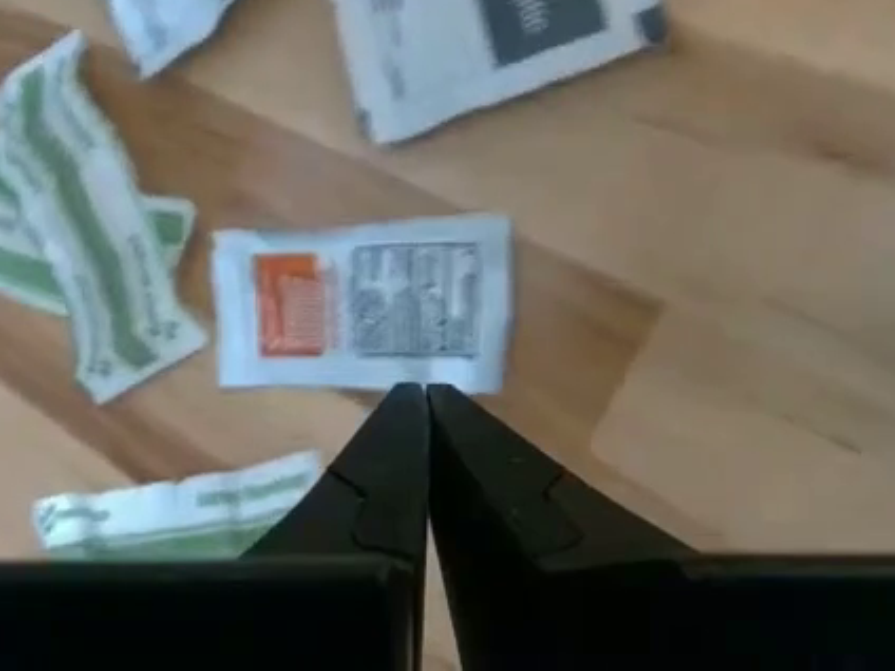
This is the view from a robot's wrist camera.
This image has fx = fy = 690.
Depth estimate for the small white sachet seen at x=366, y=304, please. About 5 inches from the camera.
For the small white sachet seen at x=366, y=304, is its width over 2 inches? True or false? False
